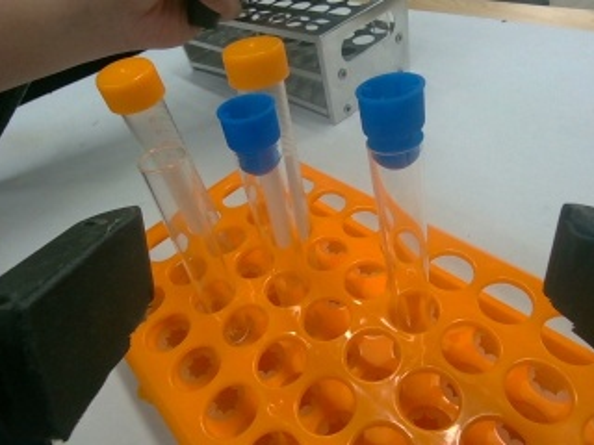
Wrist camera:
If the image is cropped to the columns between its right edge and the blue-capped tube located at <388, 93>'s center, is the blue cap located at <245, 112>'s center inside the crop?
no
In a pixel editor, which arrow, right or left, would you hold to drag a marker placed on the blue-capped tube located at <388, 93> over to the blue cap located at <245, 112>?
left
